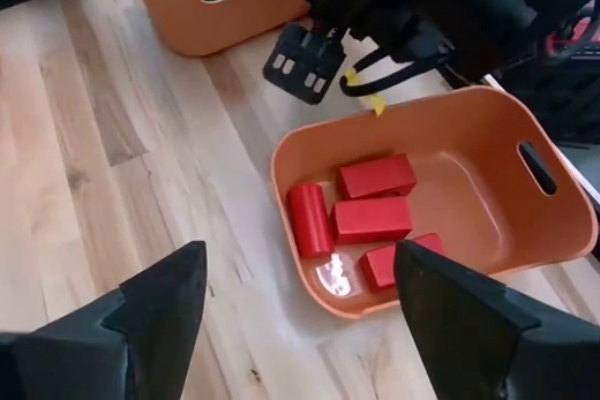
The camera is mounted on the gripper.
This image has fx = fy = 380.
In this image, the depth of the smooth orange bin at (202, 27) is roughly 378 mm.
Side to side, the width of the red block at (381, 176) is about 33 mm.
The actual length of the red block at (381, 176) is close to 65 mm.
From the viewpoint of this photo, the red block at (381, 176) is 322 mm away.
